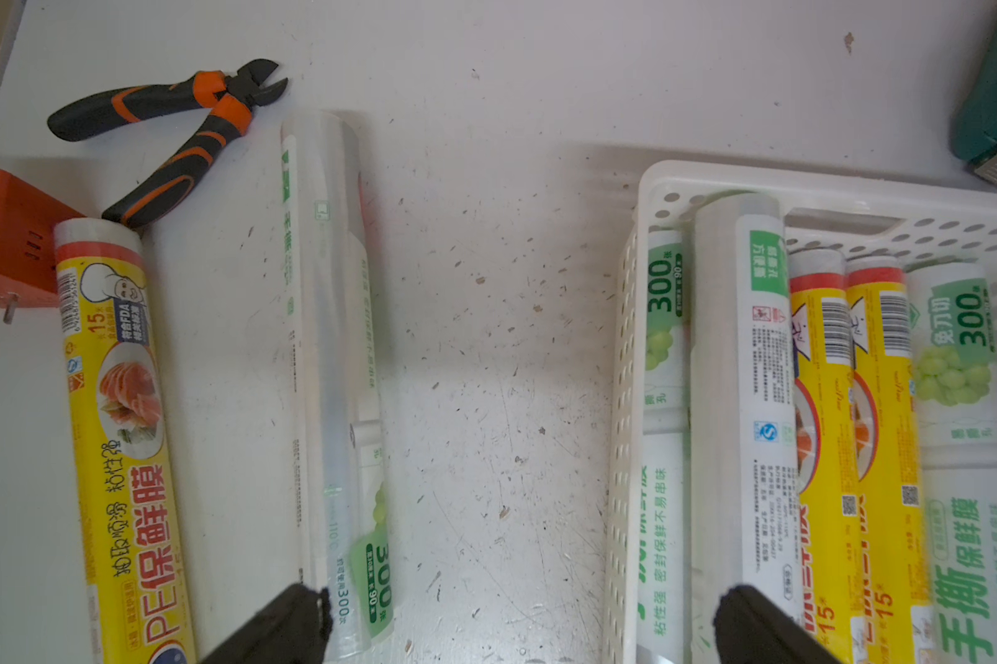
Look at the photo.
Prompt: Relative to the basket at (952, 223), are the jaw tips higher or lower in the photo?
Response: lower

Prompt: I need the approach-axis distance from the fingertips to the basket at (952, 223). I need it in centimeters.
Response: 18.4 cm

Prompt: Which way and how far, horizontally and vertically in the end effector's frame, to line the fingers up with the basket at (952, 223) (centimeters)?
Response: 24.6 cm right, 5.1 cm up

